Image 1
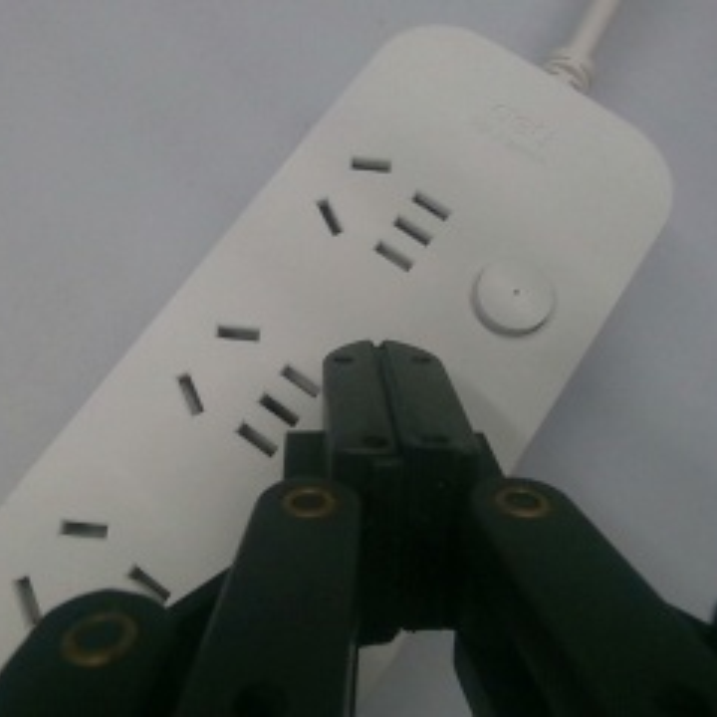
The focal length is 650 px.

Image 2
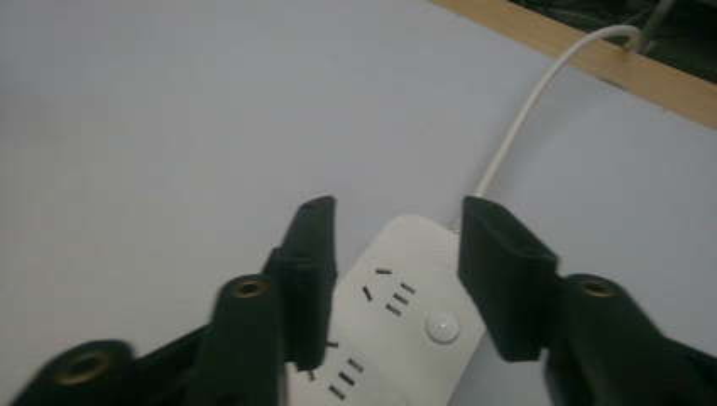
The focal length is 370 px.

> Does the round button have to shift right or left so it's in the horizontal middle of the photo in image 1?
left
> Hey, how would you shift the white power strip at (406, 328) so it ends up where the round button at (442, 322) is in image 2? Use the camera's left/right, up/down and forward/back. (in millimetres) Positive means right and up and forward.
+16, +3, +1
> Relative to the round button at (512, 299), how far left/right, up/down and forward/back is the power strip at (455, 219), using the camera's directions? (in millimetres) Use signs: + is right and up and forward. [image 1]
-9, +16, +6
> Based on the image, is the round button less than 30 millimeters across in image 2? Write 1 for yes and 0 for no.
1
